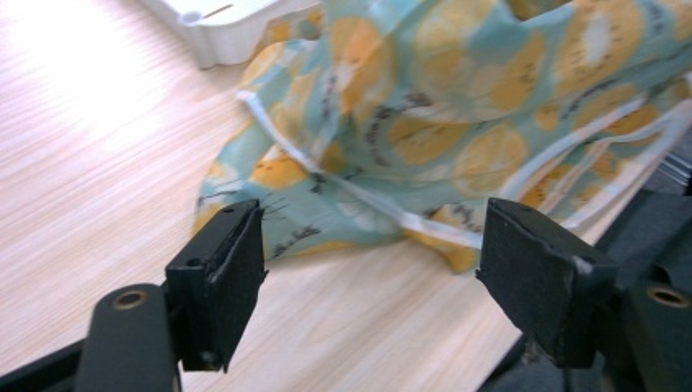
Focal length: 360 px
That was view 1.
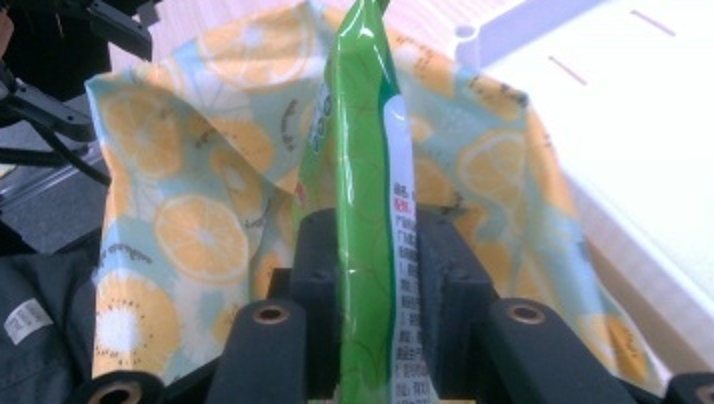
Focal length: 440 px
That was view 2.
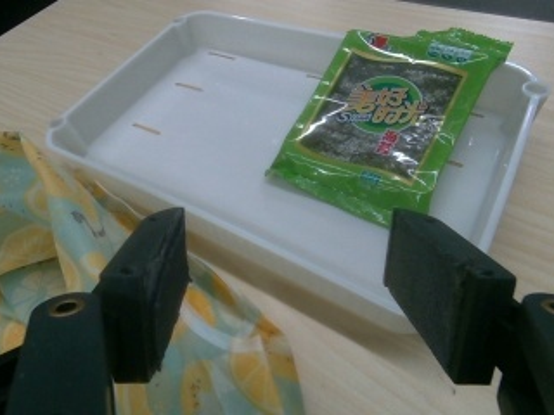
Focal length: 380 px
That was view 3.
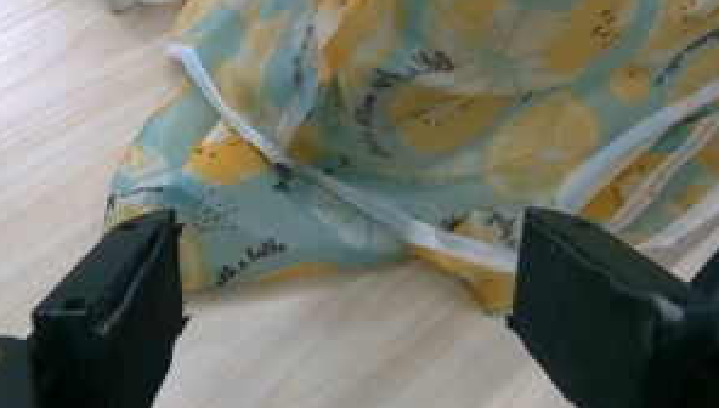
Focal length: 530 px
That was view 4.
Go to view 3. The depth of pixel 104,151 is 32 cm.
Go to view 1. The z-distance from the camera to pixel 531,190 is 21 cm.
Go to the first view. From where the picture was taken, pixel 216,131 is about 23 cm away.
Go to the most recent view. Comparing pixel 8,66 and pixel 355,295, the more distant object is pixel 8,66.
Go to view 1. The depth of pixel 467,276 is 18 cm.
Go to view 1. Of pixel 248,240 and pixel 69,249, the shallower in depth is pixel 248,240.
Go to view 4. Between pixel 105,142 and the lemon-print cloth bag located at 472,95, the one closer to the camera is the lemon-print cloth bag located at 472,95.
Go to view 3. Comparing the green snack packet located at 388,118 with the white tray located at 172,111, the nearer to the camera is the green snack packet.
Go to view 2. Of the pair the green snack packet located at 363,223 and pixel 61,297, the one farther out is pixel 61,297.
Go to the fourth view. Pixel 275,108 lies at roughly 18 cm from the camera.
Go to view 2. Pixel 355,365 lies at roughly 8 cm from the camera.
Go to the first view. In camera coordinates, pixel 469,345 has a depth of 17 cm.
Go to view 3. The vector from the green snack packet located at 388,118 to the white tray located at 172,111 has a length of 19 cm.
